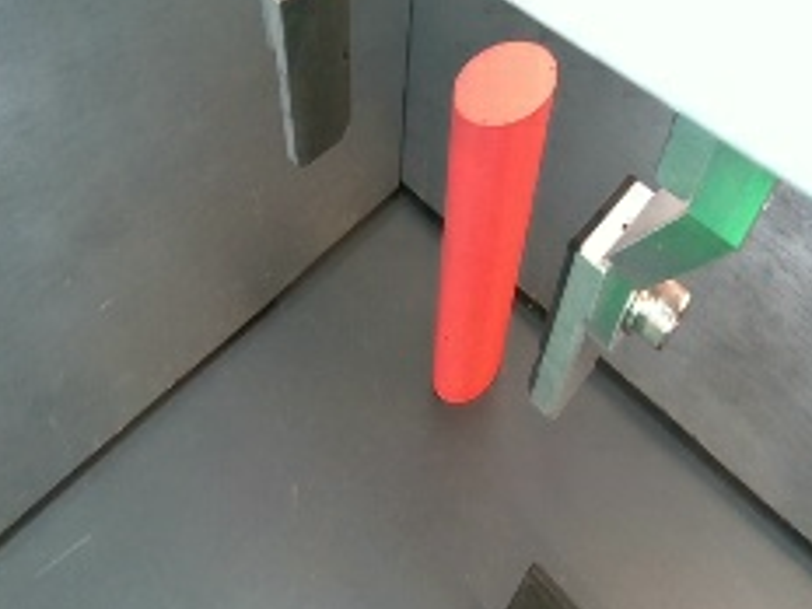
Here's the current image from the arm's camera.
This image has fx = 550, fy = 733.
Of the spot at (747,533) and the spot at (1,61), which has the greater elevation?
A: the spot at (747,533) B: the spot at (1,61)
B

